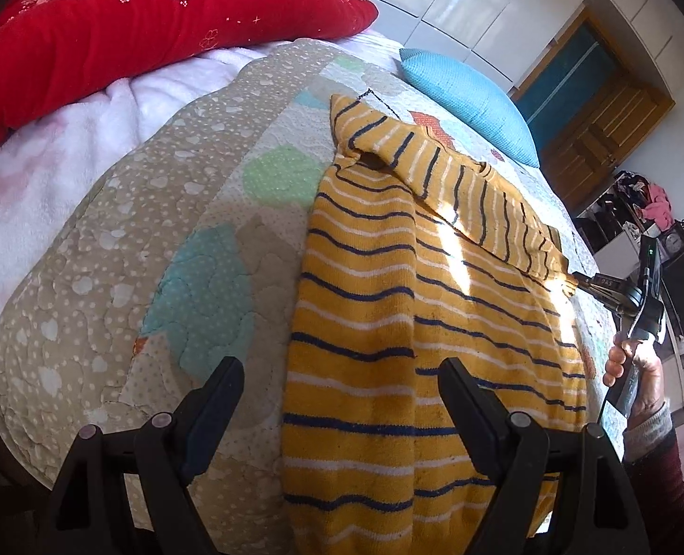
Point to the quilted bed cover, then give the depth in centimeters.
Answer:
(123, 258), 13.0 centimeters

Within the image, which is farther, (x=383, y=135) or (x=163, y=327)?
(x=383, y=135)

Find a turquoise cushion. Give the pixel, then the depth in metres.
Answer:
(471, 93), 0.520 metres

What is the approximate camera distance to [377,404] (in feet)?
0.45

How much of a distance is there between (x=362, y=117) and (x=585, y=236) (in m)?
2.46

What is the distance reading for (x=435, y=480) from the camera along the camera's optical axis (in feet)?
0.44

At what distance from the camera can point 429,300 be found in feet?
0.70

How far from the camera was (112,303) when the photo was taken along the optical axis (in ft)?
0.38

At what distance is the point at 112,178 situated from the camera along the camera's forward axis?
0.15 m

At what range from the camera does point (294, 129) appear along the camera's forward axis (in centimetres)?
27.4

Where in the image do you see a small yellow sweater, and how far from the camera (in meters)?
[391, 323], 0.163 meters

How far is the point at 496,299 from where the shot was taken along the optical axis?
0.828 feet

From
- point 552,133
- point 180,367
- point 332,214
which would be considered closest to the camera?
point 180,367

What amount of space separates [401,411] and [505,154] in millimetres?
742

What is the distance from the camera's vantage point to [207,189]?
185 mm

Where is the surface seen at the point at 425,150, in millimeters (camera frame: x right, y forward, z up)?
(103, 320, 156)

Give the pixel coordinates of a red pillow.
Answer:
(108, 37)

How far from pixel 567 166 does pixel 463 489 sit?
3.27 meters

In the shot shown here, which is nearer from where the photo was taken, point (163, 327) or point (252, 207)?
point (163, 327)

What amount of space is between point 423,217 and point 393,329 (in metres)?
0.15

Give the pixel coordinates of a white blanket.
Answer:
[52,154]

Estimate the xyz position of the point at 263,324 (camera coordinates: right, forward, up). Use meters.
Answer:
(-0.043, 0.151, -0.026)
